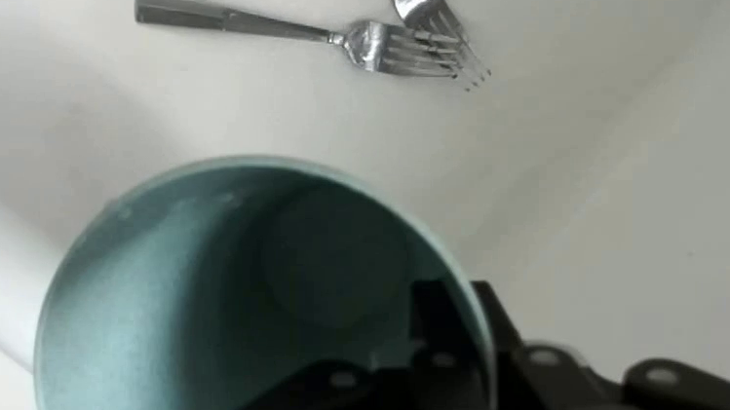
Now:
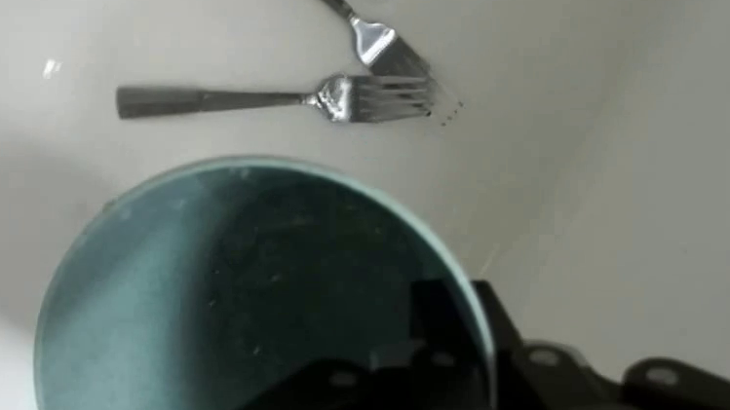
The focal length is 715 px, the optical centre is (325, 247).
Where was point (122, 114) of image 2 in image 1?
[139, 17]
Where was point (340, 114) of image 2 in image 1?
[366, 61]
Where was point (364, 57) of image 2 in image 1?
[400, 7]
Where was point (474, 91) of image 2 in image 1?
[503, 62]
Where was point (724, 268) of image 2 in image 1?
[729, 276]
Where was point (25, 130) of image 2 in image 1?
[35, 14]
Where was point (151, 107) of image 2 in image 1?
[172, 15]
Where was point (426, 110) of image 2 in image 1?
[453, 72]
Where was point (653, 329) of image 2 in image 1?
[645, 326]
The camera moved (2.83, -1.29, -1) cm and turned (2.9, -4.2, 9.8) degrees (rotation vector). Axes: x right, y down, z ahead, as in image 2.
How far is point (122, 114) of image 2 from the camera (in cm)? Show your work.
Same point in image 1: (139, 17)
Lens distortion: small
Without the rotation = (139, 17) rotated by (-2.9, 4.2, -9.8) degrees = (164, 89)
Shift in x = 164 − 122 = 42 px
Pixels from centre = 164 − 325 = -161 px
Depth = (focal length × move right − pixels from centre × move ahead) ÷ shift = (715 × 2.83 − (-161) × (-1)) ÷ 42 = (2023.45 − 161) ÷ 42 = 1862.45 ÷ 42 = 44.3 cm
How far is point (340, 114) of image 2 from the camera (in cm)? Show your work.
Same point in image 1: (366, 61)
Lens distortion: small
Without the rotation = (366, 61) rotated by (-2.9, 4.2, -9.8) degrees = (389, 89)
Shift in x = 389 − 340 = 49 px
Pixels from centre = 389 − 325 = 64 px
Depth = (focal length × move right − pixels from centre × move ahead) ÷ shift = (715 × 2.83 − 64 × (-1)) ÷ 49 = (2023.45 − (-64)) ÷ 49 = 2087.45 ÷ 49 = 42.6 cm
